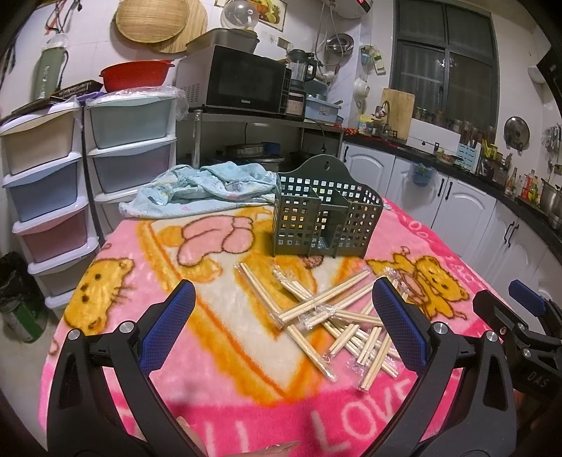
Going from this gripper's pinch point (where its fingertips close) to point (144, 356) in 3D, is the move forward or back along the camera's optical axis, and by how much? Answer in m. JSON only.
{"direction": "back", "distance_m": 0.077}

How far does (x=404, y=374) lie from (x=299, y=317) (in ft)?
0.498

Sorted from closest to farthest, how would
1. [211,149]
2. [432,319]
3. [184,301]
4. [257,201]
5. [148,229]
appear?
1. [184,301]
2. [432,319]
3. [148,229]
4. [257,201]
5. [211,149]

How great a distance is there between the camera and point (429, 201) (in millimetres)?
1236

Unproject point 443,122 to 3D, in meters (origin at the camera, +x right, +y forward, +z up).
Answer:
(1.485, 1.393, 0.927)

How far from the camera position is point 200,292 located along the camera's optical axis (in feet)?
0.865

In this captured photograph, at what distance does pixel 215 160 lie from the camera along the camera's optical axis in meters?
1.055

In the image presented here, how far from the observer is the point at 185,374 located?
15.9cm

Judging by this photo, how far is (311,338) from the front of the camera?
0.737 feet

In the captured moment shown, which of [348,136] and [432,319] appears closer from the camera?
[432,319]

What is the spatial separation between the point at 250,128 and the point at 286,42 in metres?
0.768

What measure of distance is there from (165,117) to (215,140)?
554 mm

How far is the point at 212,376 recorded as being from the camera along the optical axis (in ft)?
0.541

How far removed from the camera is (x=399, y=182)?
53.47 inches

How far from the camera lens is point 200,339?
20.1cm

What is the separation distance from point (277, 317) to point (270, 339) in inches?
1.04

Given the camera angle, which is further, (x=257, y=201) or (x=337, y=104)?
(x=337, y=104)

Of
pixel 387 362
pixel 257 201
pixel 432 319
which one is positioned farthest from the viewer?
pixel 257 201

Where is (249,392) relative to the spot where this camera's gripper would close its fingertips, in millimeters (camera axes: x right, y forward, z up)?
(-29, 26, -123)

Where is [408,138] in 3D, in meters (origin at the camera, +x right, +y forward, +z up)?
(1.187, 1.647, 0.794)

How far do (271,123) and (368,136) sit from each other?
84.9cm

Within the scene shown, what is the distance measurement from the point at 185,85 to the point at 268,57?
752 mm

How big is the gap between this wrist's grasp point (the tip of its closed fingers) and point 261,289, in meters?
0.164

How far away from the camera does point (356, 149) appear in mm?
1491

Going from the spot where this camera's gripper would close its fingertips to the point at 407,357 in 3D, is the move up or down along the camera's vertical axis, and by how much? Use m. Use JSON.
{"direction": "down", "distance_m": 0.018}

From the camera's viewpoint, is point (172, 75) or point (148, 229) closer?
point (148, 229)

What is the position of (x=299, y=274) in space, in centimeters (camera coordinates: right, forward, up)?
(2.9, 32.5, -7.7)
